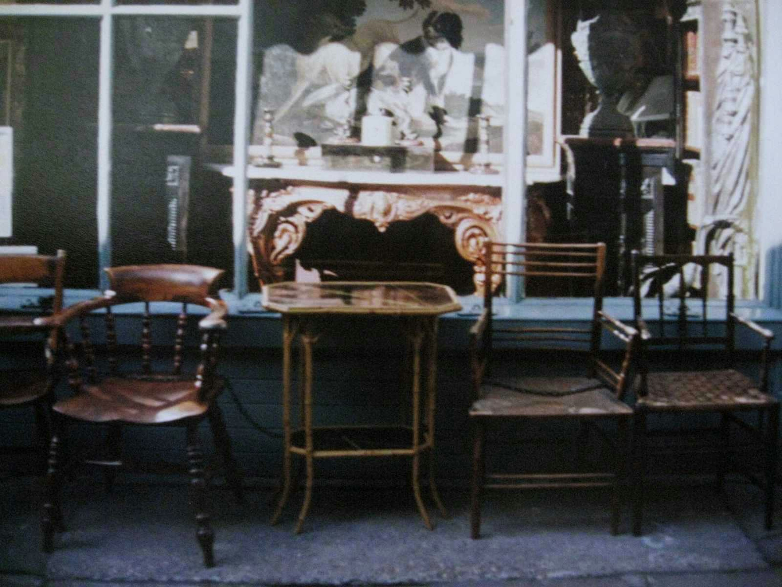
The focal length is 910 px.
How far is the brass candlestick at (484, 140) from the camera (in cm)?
473.4
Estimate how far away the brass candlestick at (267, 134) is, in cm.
458.2
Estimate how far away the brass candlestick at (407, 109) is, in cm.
501.6
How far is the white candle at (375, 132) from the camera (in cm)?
476.2
